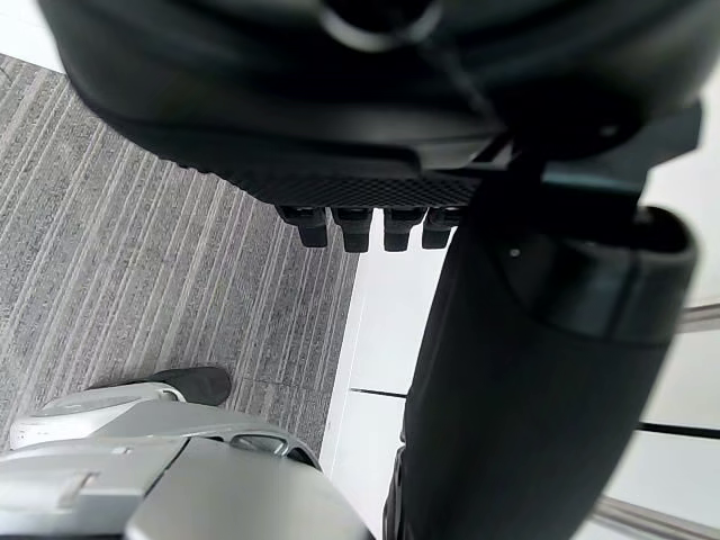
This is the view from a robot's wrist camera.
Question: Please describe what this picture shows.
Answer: The picture shows a close view of black robotic parts with several short finger-like tips, above a floor, white panels and smooth silver-white machine parts.

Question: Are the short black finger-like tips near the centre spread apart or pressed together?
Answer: The tips are spread apart, with visible gaps between them.

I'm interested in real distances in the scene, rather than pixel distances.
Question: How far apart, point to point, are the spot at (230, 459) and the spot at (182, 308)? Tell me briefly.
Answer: I get 531 millimetres.

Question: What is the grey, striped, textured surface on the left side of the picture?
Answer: A carpeted floor

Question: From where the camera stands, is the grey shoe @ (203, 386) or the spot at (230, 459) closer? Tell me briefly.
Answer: The spot at (230, 459) is nearer the lens.

